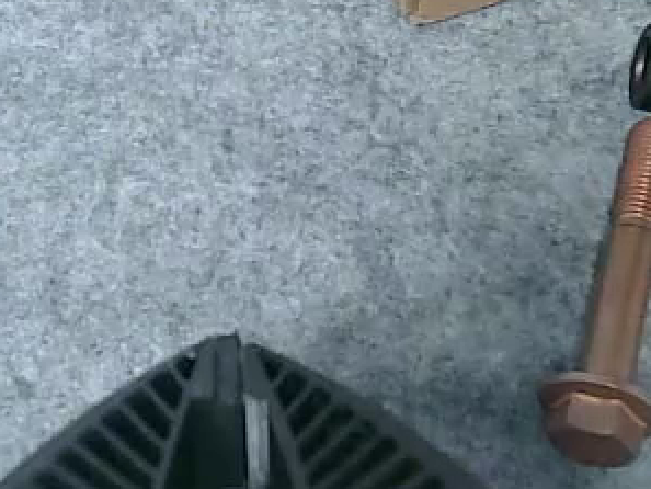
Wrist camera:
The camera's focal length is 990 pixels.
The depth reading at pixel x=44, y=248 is 196 mm.
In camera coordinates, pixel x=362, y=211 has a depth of 202 mm.
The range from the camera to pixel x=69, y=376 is 185 mm.
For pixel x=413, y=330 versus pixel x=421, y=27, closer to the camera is pixel x=413, y=330.
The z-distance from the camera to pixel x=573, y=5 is 230 mm.
